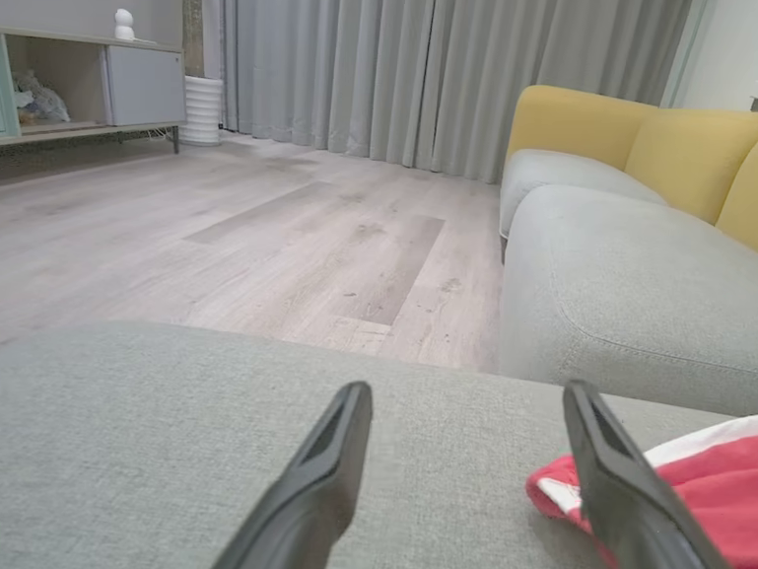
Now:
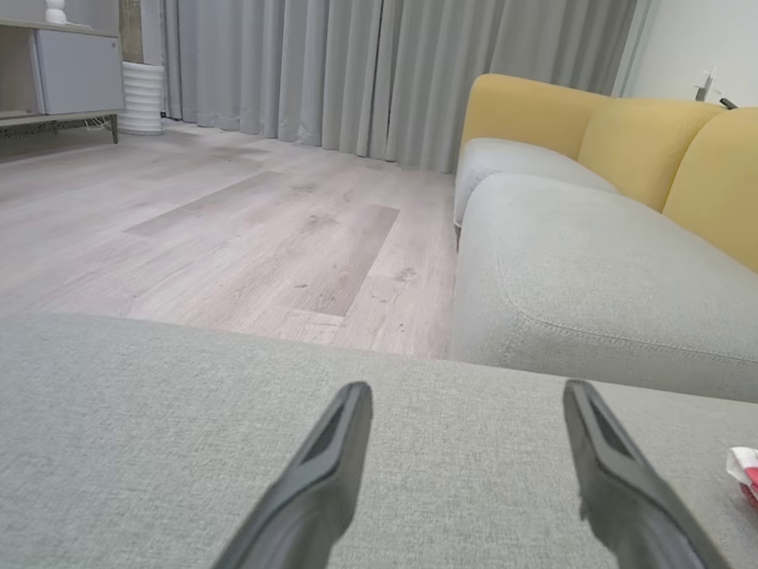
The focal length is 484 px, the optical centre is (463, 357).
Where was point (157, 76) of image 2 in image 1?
[216, 89]
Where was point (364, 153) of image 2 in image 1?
[410, 164]
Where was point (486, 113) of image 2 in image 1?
[533, 125]
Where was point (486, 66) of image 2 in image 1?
[533, 77]
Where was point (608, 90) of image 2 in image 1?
[657, 100]
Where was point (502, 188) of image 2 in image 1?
[551, 201]
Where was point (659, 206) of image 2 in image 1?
[713, 219]
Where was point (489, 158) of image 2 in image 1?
[536, 169]
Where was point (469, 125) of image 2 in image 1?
[515, 136]
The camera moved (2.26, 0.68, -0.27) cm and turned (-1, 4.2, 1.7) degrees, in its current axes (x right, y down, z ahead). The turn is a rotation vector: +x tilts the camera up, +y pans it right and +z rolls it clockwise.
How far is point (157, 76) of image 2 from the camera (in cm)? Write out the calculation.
In image 1: (216, 89)
Lens distortion: too large to triangulate
Depth by eye ~ 250.0 cm
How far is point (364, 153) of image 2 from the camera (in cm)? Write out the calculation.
In image 1: (410, 164)
Lens distortion: small
Without the rotation = (410, 164) rotated by (1, -4.2, -1.7) degrees = (367, 154)
Parallax in x = 367 - 364 = 3 px, too small to triangulate
Depth by eye ~ 334.9 cm
